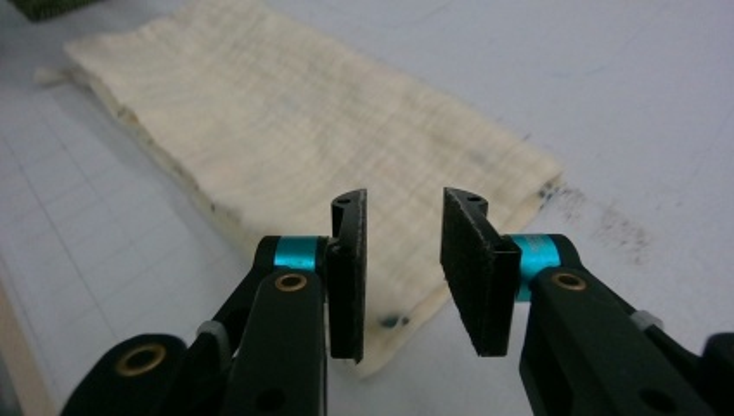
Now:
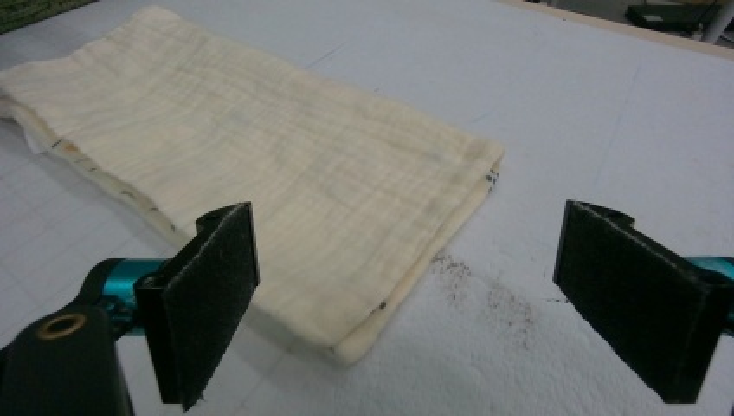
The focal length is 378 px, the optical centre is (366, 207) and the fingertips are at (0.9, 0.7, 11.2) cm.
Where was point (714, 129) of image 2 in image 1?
out of view
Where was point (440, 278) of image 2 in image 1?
[556, 200]
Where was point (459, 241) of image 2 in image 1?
[572, 172]
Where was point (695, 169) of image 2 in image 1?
out of view
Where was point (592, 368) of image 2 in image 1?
[706, 288]
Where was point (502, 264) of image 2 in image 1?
[617, 194]
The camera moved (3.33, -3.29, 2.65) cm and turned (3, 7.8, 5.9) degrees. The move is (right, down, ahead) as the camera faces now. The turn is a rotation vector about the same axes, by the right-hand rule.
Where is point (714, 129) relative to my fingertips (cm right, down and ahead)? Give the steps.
Match in image 1: out of view, so can't triangulate
Depth by eye ≈ 23.1 cm
Right of the camera ≈ 21.5 cm
Down from the camera ≈ -4.8 cm
From the fingertips = (right, down, depth) − fingertips = (21.5, -4.8, 23.1) − (0.9, 0.7, 11.2) = (20.6, -5.5, 11.9) cm
Is that point where the fingertips would close? no
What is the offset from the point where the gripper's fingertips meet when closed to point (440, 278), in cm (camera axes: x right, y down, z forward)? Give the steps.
Match in image 1: (556, 200)
Lens distortion: small
Without the rotation = (556, 200) rotated by (-3, -7.8, -5.9) degrees = (495, 204)
Disparity in y = 204 − 278 = -74 px
Pixels from centre = 204 − 207 = -3 px
Depth = (focal length × move down − pixels from centre × move ahead) / disparity = (378 × (-3.29) − (-3) × 2.65) / (-74) = (-1243.62 − (-7.95)) / (-74) = -1235.67 / (-74) = 16.7 cm
Right of the camera = (x − centre x) × depth / focal length = (440 − 366) × 16.7 / 378 = 3.3 cm
Down from the camera = (y − centre y) × depth / focal length = (278 − 207) × 16.7 / 378 = 3.1 cm
From the fingertips = (right, down, depth) − fingertips = (3.3, 3.1, 16.7) − (0.9, 0.7, 11.2) = (2.4, 2.4, 5.5) cm
Is that point where the fingertips would close? no
